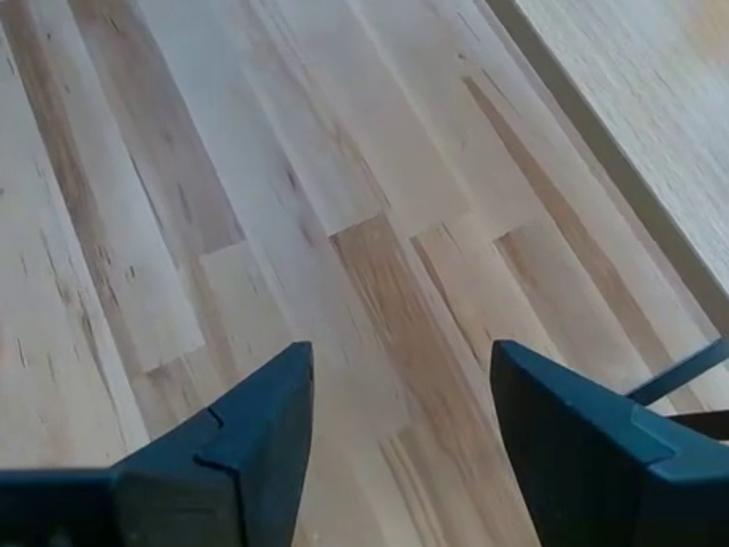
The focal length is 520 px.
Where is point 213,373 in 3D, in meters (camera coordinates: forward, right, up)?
(0.274, -0.081, -0.053)

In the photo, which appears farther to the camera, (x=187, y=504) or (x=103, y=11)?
(x=103, y=11)

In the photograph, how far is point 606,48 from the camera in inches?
7.15

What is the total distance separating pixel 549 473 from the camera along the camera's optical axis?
81mm

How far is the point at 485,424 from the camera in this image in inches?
10.97

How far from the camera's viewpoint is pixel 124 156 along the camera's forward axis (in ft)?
1.022

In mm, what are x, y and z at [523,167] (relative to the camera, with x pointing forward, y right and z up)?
(333, 104, 69)

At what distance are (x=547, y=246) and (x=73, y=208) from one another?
0.284m

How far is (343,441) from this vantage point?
0.883ft

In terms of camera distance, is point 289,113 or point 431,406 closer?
point 431,406

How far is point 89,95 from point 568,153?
1.023 feet

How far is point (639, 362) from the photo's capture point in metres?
0.298

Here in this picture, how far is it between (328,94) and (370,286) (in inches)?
5.30

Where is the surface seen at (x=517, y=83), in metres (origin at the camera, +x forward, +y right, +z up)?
(0.354, 0.106, 0.132)

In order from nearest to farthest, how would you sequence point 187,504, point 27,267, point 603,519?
1. point 187,504
2. point 603,519
3. point 27,267

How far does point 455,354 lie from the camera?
28.9 centimetres

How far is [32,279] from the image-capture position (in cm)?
28.2

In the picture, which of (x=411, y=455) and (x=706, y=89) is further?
(x=411, y=455)

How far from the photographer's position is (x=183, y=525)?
44 millimetres

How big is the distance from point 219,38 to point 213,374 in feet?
0.741

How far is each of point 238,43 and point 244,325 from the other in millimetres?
196

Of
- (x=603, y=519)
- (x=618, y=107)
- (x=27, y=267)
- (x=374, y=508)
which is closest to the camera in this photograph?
(x=603, y=519)
